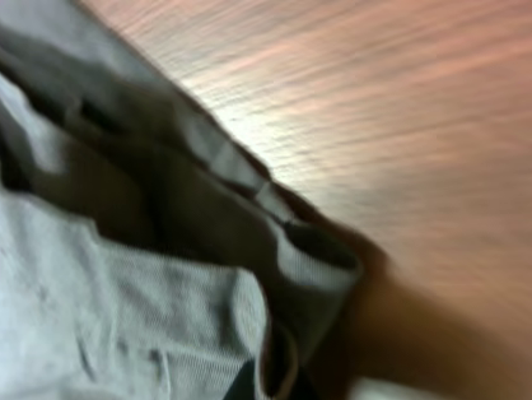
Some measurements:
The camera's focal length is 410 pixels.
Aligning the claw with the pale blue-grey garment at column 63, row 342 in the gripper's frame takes 80 mm to the left and 35 mm down.
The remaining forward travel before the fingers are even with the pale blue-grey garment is 54 mm.
